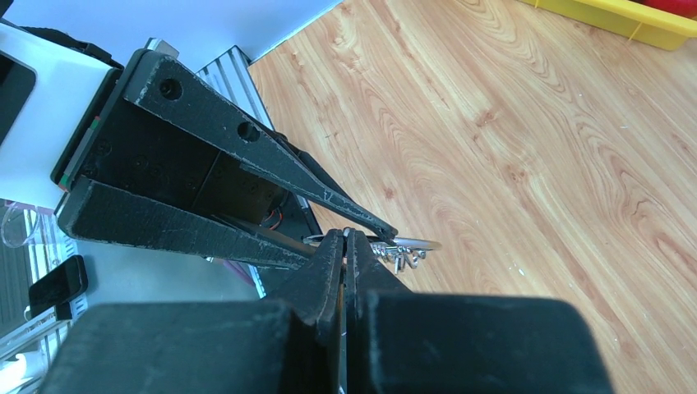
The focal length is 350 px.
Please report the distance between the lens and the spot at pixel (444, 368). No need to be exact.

about 0.03 meters

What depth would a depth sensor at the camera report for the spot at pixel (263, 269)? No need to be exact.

about 0.54 meters

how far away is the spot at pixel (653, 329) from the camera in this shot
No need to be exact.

about 0.38 meters

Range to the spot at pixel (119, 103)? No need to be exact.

about 0.12 meters

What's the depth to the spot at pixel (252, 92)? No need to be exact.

about 0.63 meters

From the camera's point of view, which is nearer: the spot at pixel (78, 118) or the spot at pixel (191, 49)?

the spot at pixel (78, 118)

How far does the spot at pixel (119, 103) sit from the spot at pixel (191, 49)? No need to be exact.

about 0.60 meters

